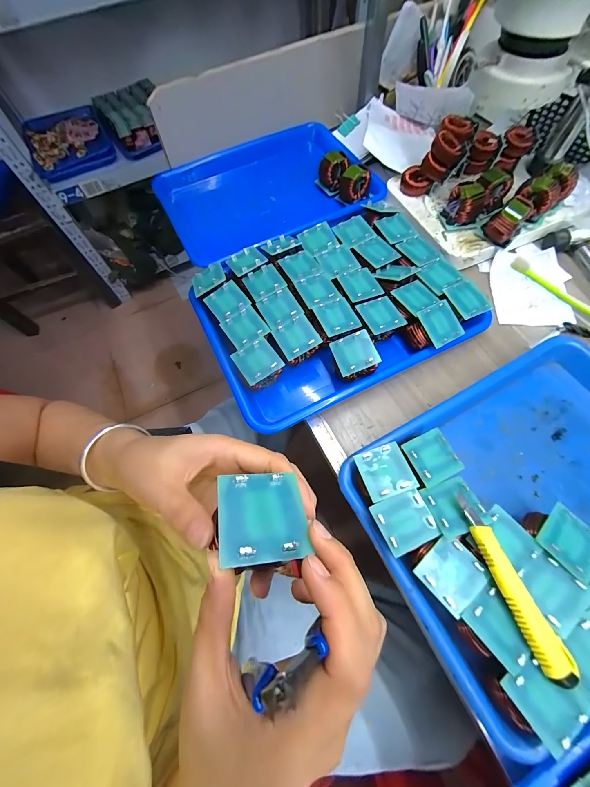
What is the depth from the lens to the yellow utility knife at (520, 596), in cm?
23.8
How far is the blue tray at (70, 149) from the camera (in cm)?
103.1
